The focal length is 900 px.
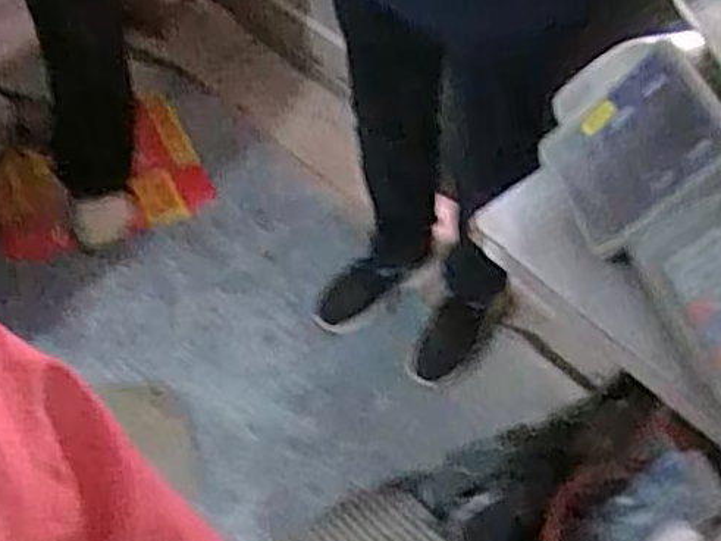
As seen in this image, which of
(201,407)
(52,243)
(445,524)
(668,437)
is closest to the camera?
(668,437)

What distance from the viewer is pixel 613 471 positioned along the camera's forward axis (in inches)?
44.78

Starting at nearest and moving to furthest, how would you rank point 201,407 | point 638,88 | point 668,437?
point 638,88
point 668,437
point 201,407

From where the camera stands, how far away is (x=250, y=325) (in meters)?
1.570

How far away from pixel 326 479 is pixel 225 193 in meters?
0.638

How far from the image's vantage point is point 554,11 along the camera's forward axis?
1.293 meters

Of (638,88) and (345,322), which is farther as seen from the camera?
(345,322)

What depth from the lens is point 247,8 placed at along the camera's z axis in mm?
1689

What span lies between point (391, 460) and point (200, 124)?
0.892 meters

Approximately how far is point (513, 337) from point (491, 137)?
0.331 metres

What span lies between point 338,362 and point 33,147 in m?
0.873

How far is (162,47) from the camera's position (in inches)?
76.77

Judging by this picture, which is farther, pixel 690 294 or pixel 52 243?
pixel 52 243

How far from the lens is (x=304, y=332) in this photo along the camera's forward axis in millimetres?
1549

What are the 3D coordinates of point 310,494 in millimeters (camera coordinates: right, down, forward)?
(-77, 349, 1369)

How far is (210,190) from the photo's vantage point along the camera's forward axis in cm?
180.8

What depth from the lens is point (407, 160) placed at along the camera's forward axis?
1587mm

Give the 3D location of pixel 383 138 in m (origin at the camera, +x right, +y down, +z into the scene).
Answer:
(0.043, -0.224, 1.591)

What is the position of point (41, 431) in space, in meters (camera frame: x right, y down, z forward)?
(-0.113, 0.058, 0.322)

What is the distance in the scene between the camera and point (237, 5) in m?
1.707

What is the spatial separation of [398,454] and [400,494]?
0.324 ft

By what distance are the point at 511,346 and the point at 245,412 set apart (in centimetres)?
45.4

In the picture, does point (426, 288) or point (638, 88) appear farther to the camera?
point (426, 288)
